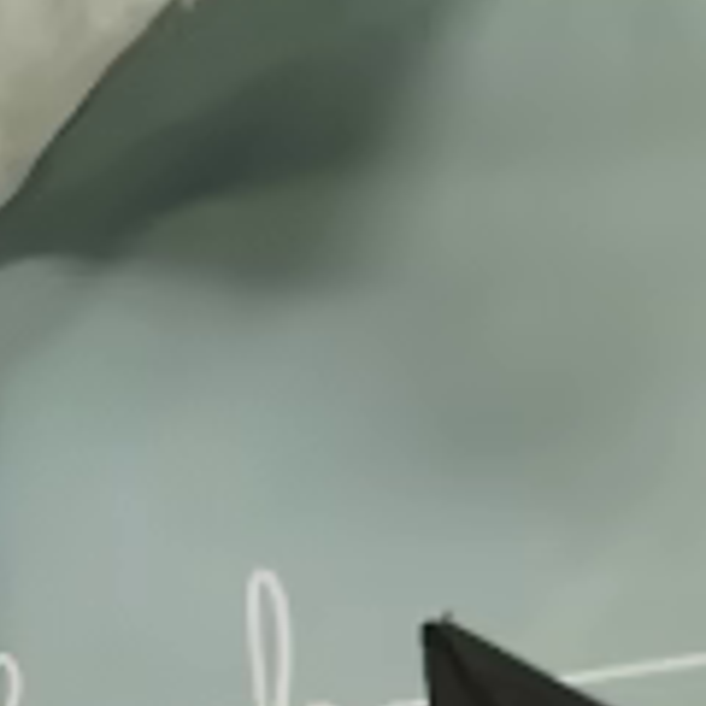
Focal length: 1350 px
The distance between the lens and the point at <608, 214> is 189 millimetres.
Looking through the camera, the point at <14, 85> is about 219 millimetres away.
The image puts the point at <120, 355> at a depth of 229 millimetres.
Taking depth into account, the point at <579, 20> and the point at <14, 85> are 91 millimetres apart.
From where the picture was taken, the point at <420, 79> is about 196 millimetres away.
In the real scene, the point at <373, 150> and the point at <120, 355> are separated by 59 millimetres, point to point.
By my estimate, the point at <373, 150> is 201 millimetres from the camera.
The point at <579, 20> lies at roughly 185 millimetres from the camera.
